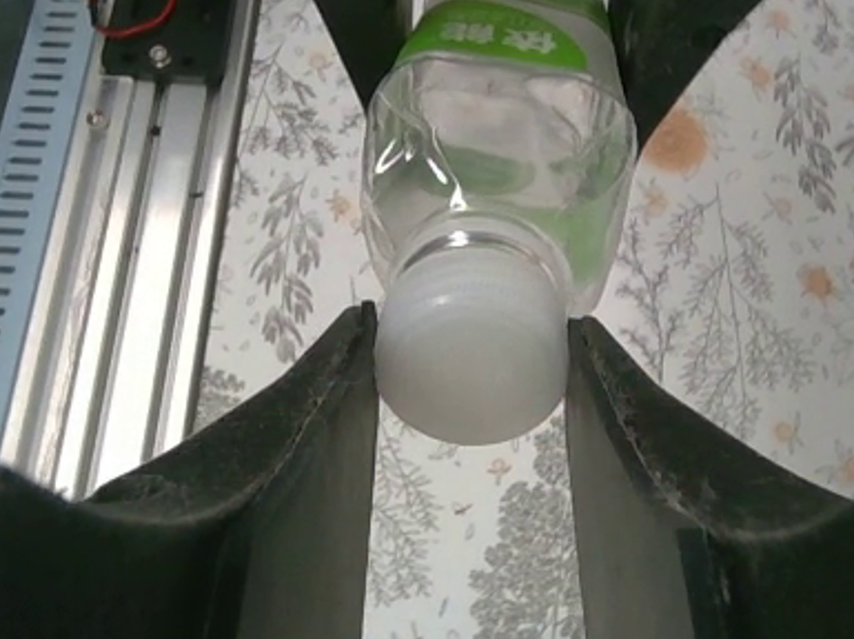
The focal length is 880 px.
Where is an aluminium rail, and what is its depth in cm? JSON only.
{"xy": [107, 251], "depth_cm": 47.3}
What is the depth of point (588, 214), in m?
0.186
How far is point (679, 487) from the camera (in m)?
0.078
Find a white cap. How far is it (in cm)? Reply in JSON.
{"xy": [471, 342], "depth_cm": 14.0}
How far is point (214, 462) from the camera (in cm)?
8.4
